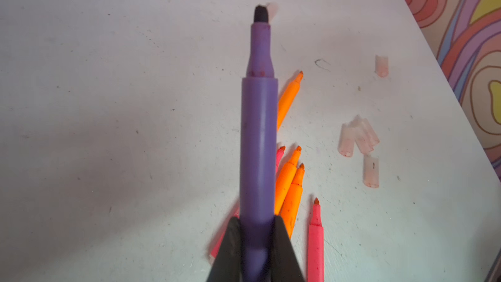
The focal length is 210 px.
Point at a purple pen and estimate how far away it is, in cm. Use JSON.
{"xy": [259, 84], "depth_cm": 7.8}
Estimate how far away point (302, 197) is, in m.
0.235
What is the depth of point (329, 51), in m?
0.335
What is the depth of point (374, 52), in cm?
39.1
